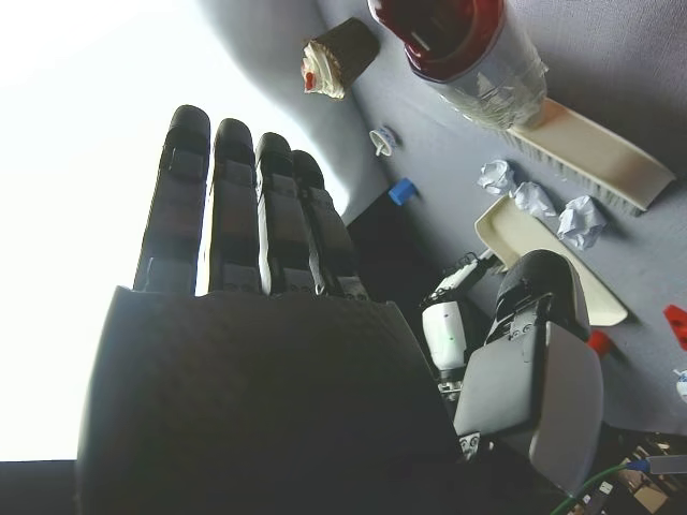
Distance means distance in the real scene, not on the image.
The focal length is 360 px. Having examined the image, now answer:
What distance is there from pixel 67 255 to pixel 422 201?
1.774ft

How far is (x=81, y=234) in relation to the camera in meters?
0.481

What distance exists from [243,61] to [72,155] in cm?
23.6

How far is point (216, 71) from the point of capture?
0.433 m

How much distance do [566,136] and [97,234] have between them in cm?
56.7

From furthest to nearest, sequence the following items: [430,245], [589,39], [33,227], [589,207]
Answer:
1. [430,245]
2. [33,227]
3. [589,207]
4. [589,39]

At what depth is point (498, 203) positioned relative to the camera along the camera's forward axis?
42.1cm

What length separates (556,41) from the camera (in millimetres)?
219

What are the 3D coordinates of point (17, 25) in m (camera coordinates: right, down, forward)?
(-0.330, -0.250, 0.330)

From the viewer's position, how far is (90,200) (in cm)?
46.2

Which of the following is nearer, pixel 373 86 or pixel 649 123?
pixel 649 123

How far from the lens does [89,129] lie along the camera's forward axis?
1.359 ft

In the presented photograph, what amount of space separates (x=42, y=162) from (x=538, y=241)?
59.1cm

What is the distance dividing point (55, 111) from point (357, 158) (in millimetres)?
405

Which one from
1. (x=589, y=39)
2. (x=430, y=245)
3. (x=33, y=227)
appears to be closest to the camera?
(x=589, y=39)

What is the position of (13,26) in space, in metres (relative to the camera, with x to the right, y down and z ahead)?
(-0.333, -0.248, 0.328)

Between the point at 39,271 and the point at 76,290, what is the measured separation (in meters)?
0.056

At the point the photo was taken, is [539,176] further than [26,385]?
No

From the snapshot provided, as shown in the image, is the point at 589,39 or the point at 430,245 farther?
the point at 430,245

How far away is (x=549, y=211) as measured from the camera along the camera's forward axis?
0.353m

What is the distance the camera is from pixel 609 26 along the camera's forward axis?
0.189m

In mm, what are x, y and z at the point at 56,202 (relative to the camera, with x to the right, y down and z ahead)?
(-378, -100, 441)

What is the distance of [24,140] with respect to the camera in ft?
1.257
